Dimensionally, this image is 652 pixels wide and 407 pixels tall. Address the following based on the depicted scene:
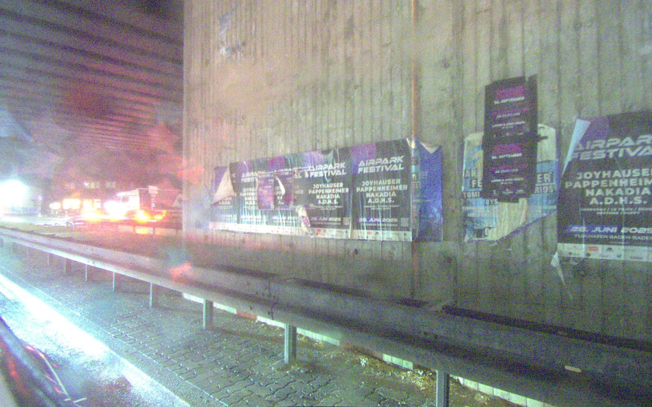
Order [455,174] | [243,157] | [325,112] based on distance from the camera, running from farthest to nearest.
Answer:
[243,157] > [325,112] > [455,174]

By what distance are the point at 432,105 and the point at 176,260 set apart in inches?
314

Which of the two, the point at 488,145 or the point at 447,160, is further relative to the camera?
the point at 447,160

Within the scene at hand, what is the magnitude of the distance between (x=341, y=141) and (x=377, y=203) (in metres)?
0.68

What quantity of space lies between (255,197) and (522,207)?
271 centimetres

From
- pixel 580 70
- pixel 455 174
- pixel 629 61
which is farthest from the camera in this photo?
pixel 455 174

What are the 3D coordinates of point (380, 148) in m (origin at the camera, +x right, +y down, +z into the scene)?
(0.51, -0.45, 2.91)

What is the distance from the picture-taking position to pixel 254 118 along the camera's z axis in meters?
4.07

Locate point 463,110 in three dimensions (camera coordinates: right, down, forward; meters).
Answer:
(1.07, -0.67, 2.54)

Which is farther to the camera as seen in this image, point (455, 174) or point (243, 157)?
point (243, 157)

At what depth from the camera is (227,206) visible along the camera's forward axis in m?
4.34

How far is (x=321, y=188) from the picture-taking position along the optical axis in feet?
11.0

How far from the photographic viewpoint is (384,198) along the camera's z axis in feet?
9.49

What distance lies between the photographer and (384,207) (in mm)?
2894

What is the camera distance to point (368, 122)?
3.03 meters

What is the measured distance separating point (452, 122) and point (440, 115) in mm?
111

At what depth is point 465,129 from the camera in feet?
8.24

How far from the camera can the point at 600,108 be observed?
6.65 feet

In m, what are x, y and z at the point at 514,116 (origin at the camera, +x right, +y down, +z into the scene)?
(1.31, -0.56, 2.29)

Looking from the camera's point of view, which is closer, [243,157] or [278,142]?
[278,142]

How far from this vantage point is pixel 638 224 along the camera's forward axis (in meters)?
1.91

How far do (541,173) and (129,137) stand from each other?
61.6 feet

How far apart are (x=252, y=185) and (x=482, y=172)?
2543 millimetres
